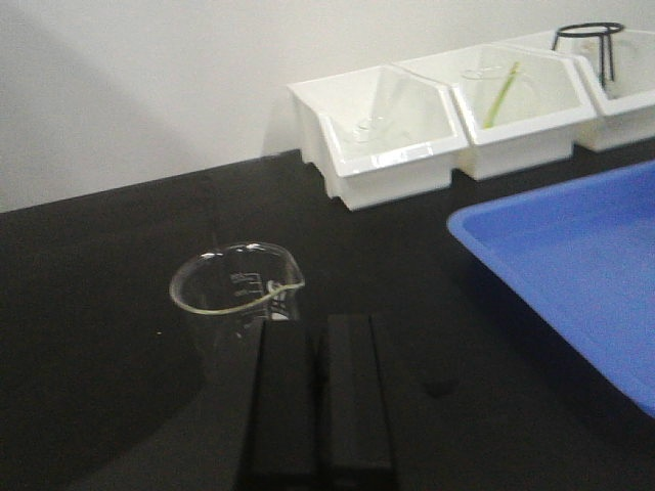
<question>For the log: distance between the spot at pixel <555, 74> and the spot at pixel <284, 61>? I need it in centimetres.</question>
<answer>~37.2 cm</answer>
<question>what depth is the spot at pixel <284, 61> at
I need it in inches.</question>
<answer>~29.9 in</answer>
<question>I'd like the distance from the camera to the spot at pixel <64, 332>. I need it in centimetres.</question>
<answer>~46.3 cm</answer>
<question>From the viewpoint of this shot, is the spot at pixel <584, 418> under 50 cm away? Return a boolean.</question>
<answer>True</answer>
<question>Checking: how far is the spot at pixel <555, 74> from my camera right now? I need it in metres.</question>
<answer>~0.616 m</answer>
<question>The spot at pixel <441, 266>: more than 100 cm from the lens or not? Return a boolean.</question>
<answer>False</answer>
